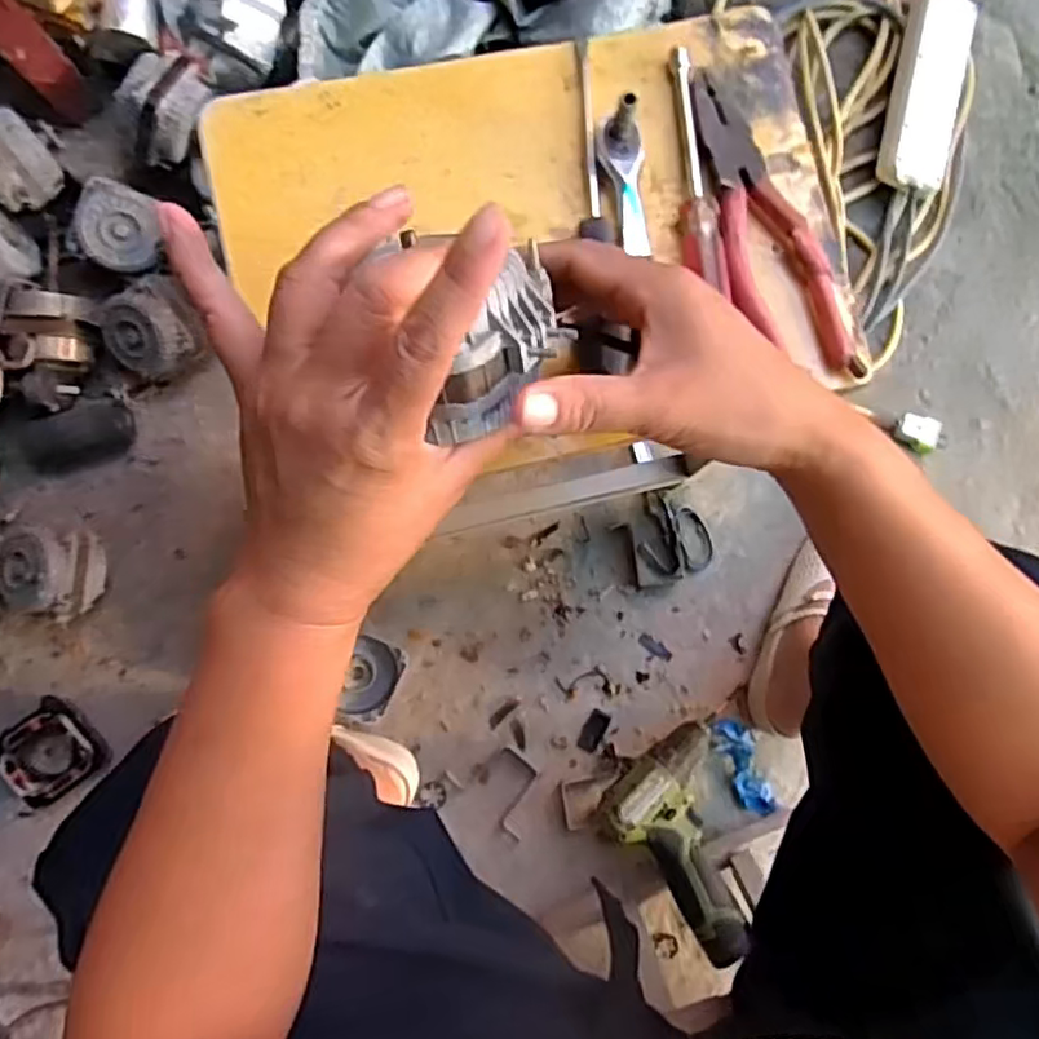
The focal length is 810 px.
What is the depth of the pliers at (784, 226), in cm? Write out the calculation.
Edges: (697, 70), (845, 373)
Actual span parallel to the image plane ≈ 19.1 cm
Span in the image = √((845 − 697)² + (373 − 70)²) = 337 px
Depth = focal length × actual span / span in the image = 810 × 19.1 / 337 = 45.9 cm
